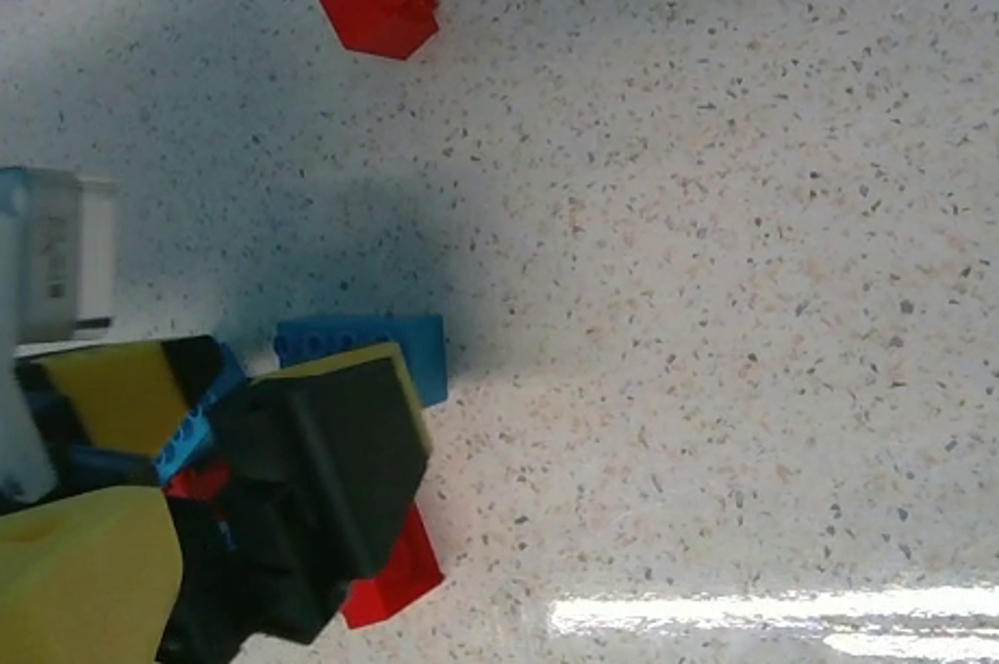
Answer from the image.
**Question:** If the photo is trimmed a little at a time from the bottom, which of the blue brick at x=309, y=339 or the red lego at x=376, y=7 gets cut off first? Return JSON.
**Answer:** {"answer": "the blue brick"}

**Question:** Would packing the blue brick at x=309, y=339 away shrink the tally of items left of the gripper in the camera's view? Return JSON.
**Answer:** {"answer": "yes"}

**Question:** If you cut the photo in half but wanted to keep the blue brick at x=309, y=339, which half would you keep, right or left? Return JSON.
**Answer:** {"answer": "left"}

